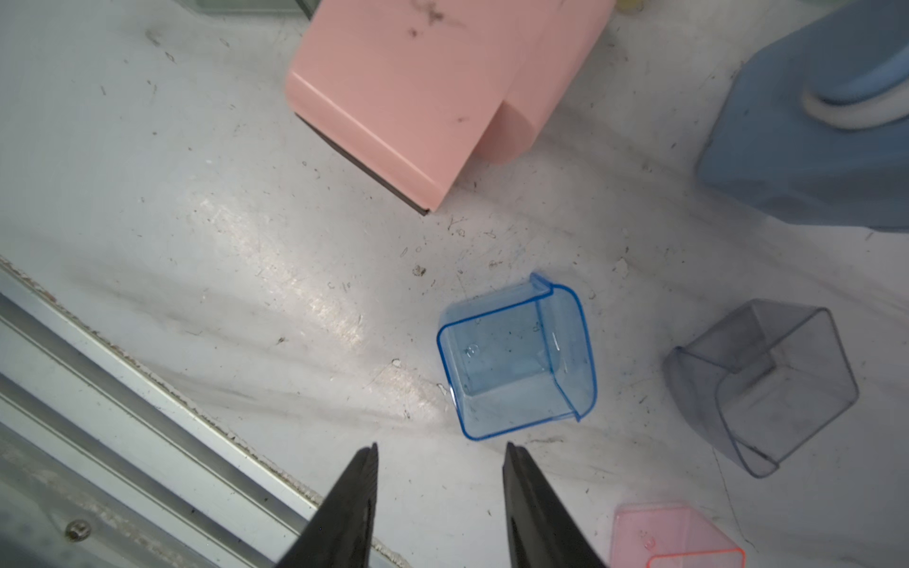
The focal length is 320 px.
Question: to reach the pink sharpener at (x=418, y=93) the gripper should move how much each direction in its frame
Answer in m. Count left and up and forward as positive.
Answer: [0.007, 0.092, 0.029]

Question: How far do I need to slide sideways to line up with the blue pencil sharpener at (x=806, y=147), in m? Count left as positive.
Answer: -0.117

Question: If the end effector travels 0.2 m straight along where it's pointed, does it stop short of the smoky grey tray at (x=767, y=388)?
Answer: no

Question: Tell me if the tool tip is pointed at the blue tray at (x=516, y=359) with no more than 0.02 m of miss.
Answer: no

